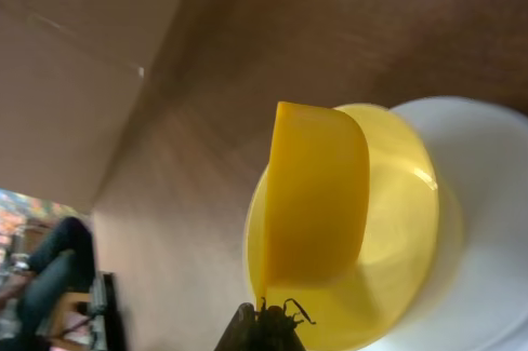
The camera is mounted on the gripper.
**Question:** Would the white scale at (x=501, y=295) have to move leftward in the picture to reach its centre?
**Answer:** yes

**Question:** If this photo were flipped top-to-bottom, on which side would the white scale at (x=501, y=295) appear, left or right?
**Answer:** right

